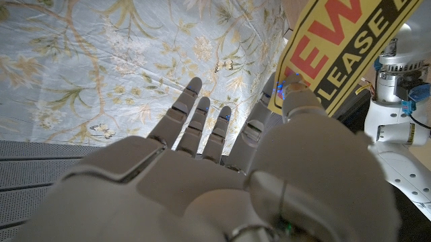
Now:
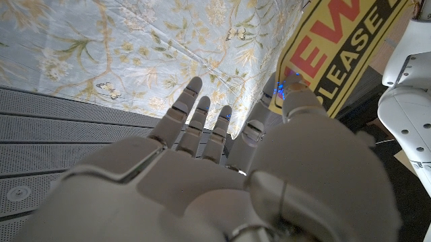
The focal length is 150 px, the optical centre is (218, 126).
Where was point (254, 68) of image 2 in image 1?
[245, 92]
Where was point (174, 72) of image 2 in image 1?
[166, 106]
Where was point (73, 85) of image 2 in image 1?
[67, 130]
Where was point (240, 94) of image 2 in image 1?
[234, 117]
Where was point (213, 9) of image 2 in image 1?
[199, 48]
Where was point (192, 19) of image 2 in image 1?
[181, 58]
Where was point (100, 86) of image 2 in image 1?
[93, 128]
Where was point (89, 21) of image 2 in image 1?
[81, 72]
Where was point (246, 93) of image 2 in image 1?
[240, 115]
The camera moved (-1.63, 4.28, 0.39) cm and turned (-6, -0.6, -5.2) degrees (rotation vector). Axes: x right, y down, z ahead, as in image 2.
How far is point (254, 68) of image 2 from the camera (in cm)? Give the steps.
In image 1: (245, 92)
Lens distortion: small, but non-square pixels can throw off triangulation
Depth ≈ 74.8 cm
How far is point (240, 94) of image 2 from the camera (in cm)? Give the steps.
In image 1: (234, 117)
Lens distortion: small
Without the rotation = (234, 117) rotated by (6, 0.6, 5.2) degrees = (237, 103)
Shift in y = 103 - 94 = 9 px, too small to triangulate
Depth ≈ 88.4 cm
